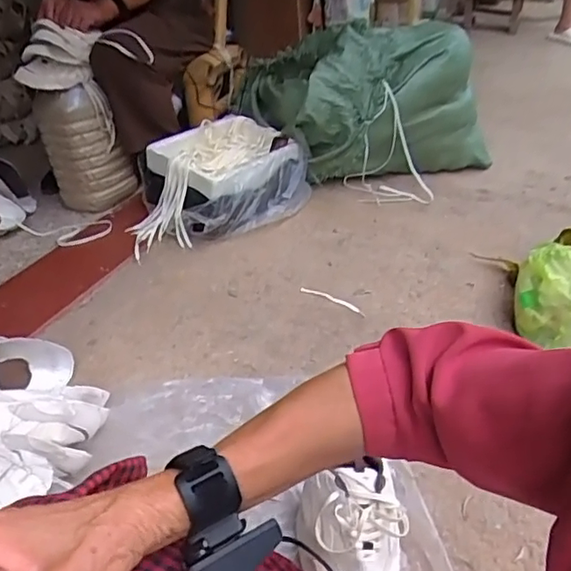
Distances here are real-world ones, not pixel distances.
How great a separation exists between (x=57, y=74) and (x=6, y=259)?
0.456m

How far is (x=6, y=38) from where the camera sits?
6.047 ft

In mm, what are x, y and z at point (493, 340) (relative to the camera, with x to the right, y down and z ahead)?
(142, 37, 394)

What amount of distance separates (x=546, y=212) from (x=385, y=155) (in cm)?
47.1

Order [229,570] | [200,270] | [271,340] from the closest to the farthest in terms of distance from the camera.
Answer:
1. [229,570]
2. [271,340]
3. [200,270]

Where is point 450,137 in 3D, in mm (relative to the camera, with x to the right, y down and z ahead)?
(500, -447, 1741)

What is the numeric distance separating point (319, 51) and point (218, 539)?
166.6 centimetres

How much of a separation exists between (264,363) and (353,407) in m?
0.726

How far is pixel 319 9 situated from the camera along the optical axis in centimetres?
202.1

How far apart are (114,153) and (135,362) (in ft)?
2.076

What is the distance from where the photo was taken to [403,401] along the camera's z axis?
0.390m

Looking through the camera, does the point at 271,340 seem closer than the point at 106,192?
Yes

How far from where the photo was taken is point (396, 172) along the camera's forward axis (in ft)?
5.648

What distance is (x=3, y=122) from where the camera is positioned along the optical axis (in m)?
1.975

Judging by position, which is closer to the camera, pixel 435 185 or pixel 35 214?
pixel 35 214

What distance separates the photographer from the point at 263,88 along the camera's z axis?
5.420ft

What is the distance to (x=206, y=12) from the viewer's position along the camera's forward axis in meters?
1.560

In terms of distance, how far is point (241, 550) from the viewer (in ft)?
1.156

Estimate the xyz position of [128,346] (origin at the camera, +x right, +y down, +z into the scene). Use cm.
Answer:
(-31.1, 12.0, 113.5)

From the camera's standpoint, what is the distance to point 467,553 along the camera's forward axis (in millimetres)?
830

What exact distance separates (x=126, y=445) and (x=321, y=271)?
0.633 metres

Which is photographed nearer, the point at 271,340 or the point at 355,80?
the point at 271,340

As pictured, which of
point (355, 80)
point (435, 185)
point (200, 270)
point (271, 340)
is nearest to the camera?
point (271, 340)
